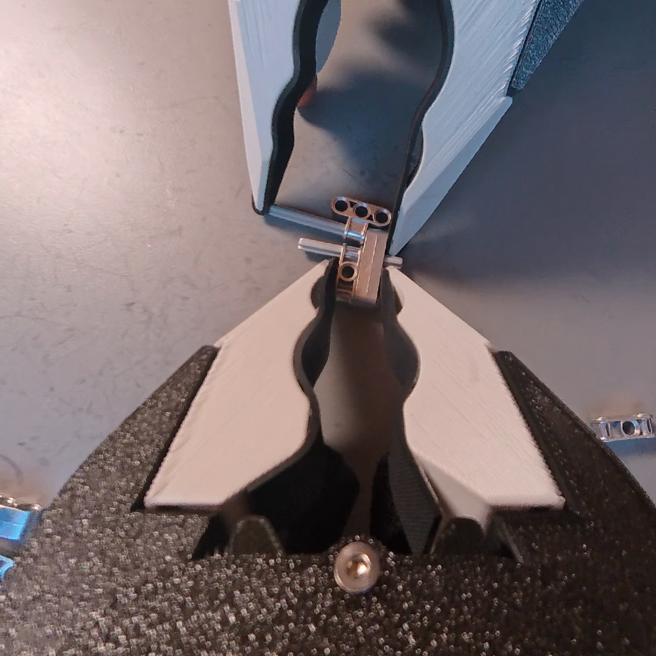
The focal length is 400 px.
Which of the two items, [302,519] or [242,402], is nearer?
[242,402]

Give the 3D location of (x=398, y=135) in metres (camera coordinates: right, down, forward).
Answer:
(0.031, -0.082, 0.165)

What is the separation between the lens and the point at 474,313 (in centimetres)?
15.2

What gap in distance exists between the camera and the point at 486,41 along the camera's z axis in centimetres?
10.3

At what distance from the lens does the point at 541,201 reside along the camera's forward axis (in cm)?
16.0

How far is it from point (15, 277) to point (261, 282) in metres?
0.085

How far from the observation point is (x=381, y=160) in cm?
16.3

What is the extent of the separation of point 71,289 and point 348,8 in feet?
0.546

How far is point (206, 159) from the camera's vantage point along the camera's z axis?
162 millimetres

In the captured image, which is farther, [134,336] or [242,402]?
[134,336]

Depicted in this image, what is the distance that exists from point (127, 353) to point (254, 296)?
0.156ft

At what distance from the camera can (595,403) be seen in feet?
0.477

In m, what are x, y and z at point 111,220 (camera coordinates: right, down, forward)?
(-0.080, -0.041, 0.157)

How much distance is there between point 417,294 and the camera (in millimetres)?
115

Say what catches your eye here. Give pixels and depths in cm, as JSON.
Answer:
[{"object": "grey beam assembly", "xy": [359, 248], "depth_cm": 15.0}]

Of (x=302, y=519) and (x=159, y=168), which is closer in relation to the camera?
(x=302, y=519)

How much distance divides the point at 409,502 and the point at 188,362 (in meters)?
0.057

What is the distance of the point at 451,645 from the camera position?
1.80 inches
